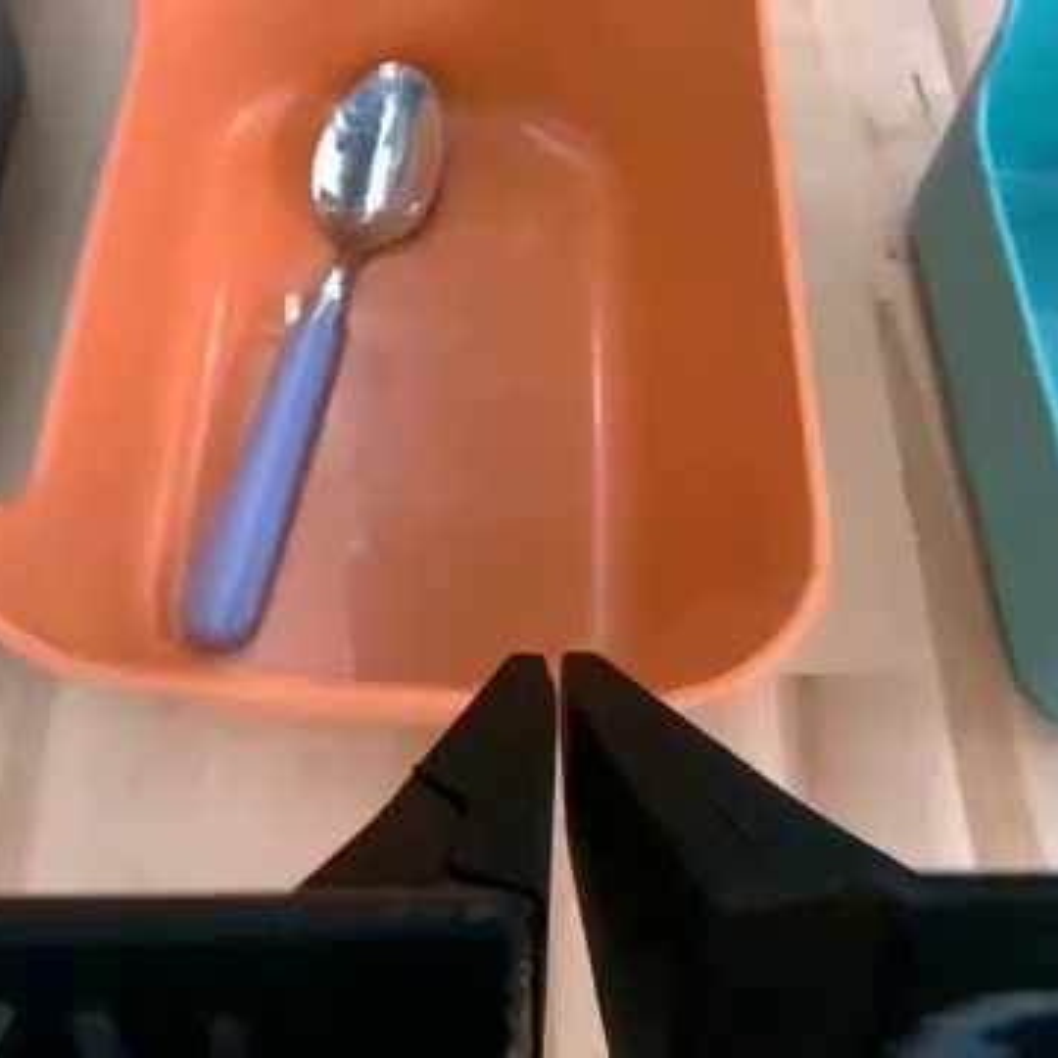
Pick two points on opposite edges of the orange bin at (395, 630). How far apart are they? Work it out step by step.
True size ~ 14.3 cm
Edge pixels: (57, 360), (806, 360)
Apparent size = 806 - 57 = 749 px
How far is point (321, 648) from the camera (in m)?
0.219
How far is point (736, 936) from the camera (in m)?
0.053
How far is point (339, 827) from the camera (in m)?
0.210
